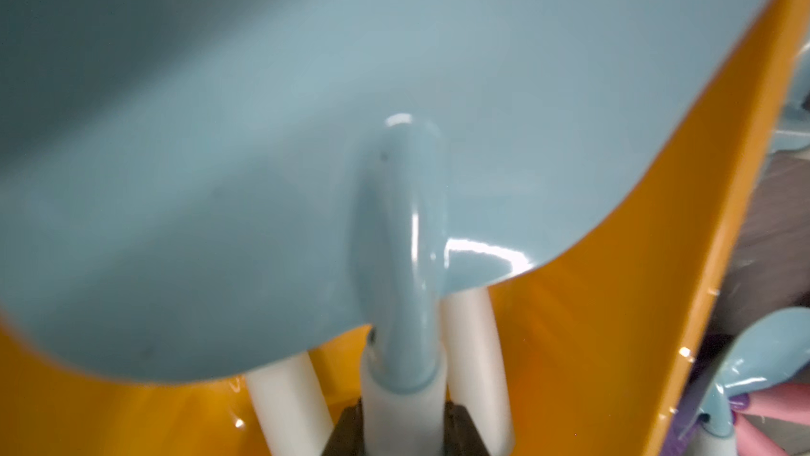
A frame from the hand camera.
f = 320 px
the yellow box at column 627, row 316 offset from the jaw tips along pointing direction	0.007 metres.
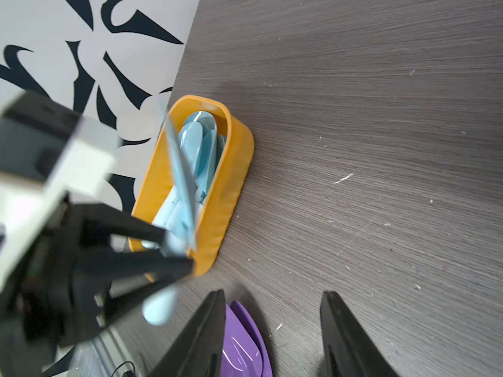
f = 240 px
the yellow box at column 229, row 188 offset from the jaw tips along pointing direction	0.209 metres.
